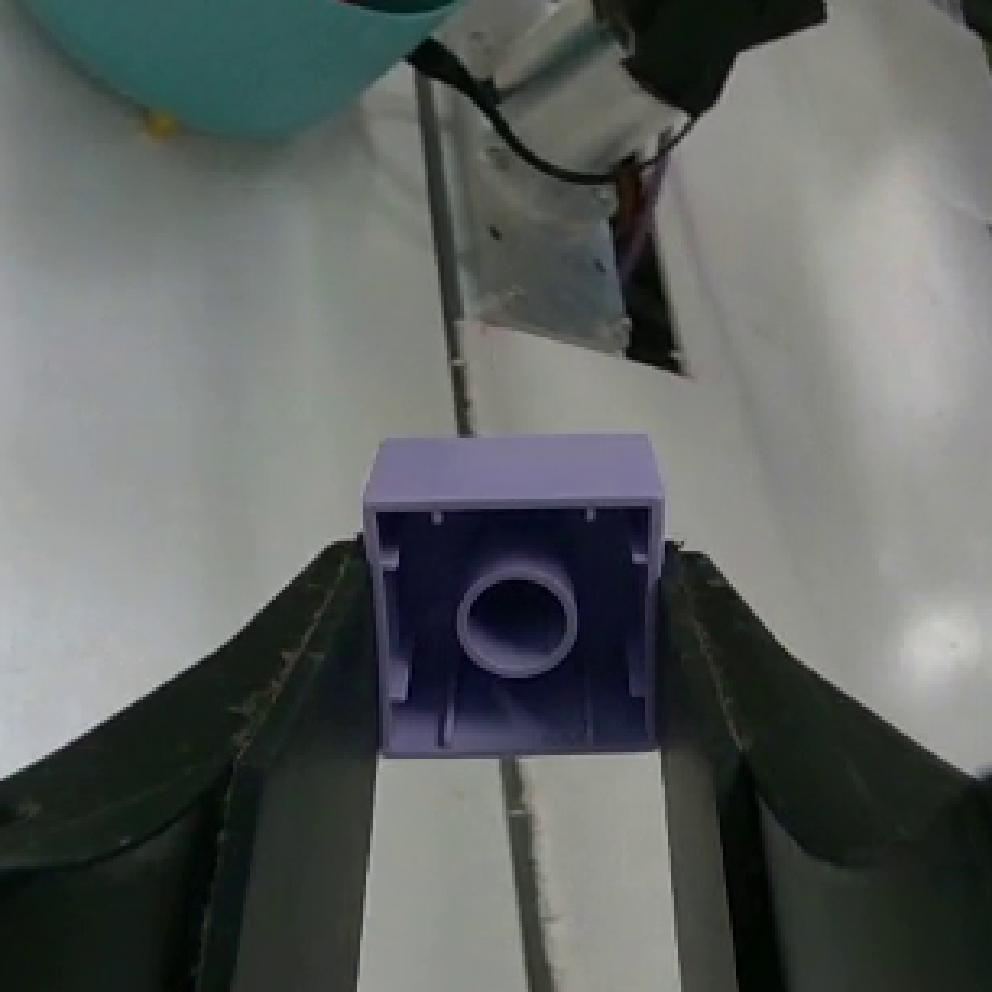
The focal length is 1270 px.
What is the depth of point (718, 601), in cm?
12.4
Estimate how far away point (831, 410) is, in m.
0.65
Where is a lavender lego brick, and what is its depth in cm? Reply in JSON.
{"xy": [513, 549], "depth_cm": 13.8}
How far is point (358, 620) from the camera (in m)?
0.13
